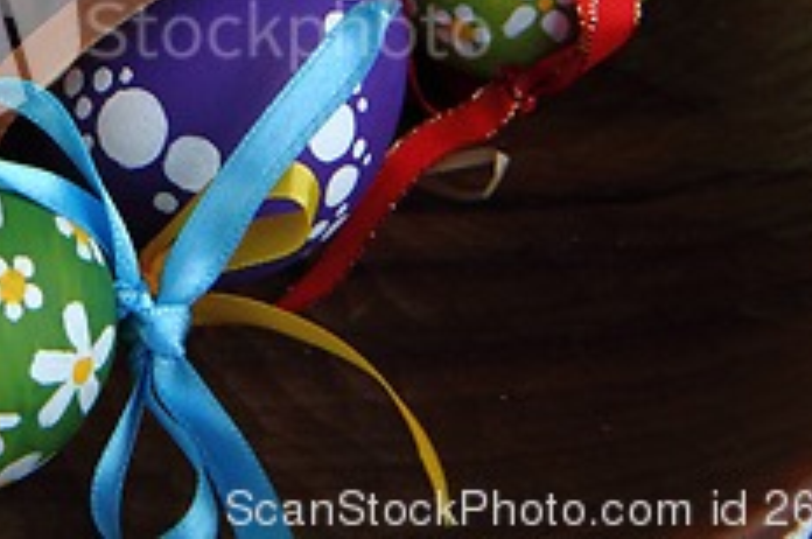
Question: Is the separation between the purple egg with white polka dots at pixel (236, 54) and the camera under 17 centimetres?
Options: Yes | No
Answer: No

